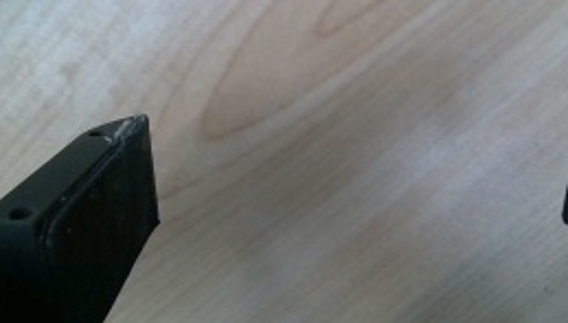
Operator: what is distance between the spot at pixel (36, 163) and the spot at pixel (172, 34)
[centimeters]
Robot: 5.1 cm
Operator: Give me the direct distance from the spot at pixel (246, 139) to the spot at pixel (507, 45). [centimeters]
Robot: 7.2 cm
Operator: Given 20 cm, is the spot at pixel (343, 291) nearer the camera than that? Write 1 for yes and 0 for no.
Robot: 1
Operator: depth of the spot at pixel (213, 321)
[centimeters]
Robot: 14.5 cm
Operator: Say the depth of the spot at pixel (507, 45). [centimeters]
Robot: 11.7 cm
